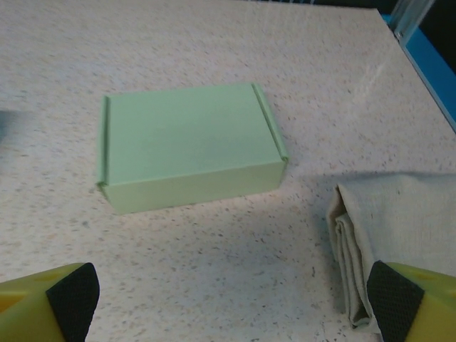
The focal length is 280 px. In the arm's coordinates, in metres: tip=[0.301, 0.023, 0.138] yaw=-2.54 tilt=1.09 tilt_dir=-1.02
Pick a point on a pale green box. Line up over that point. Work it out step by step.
Pale green box: pixel (189, 144)
Spot straight below the gripper: (218, 328)
Gap right in the picture ~ -0.028 m
Gap up in the picture ~ 0.131 m
Picture right, in the arm's axes = (cos(yaw), sin(yaw)) = (cos(-2.54), sin(-2.54)) = (-0.824, -0.566)
Picture up, in the arm's axes = (-sin(yaw), cos(yaw)) = (0.566, -0.824)
Move = gap right * picture right + gap up * picture up = -0.028 * (-0.824, -0.566) + 0.131 * (0.566, -0.824) = (0.097, -0.092) m
Target = tip + move = (0.301, 0.023) + (0.097, -0.092) = (0.398, -0.069) m
Length of the move = sqrt(0.097**2 + (-0.092)**2) = 0.134 m
Lined up before the move (within 0.02 m)? 0.134 >= 0.02, so no
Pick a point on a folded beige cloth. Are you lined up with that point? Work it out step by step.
Folded beige cloth: pixel (399, 235)
Spot straight below the gripper: (218, 328)
Gap right in the picture ~ 0.124 m
Gap up in the picture ~ 0.051 m
Picture right, in the arm's axes = (cos(yaw), sin(yaw)) = (cos(-2.54), sin(-2.54)) = (-0.824, -0.566)
Picture up, in the arm's axes = (-sin(yaw), cos(yaw)) = (0.566, -0.824)
Move = gap right * picture right + gap up * picture up = 0.124 * (-0.824, -0.566) + 0.051 * (0.566, -0.824) = (-0.073, -0.112) m
Target = tip + move = (0.301, 0.023) + (-0.073, -0.112) = (0.228, -0.089) m
Length of the move = sqrt((-0.073)**2 + (-0.112)**2) = 0.134 m
Lined up (within 0.02 m)? 0.134 >= 0.02, so no
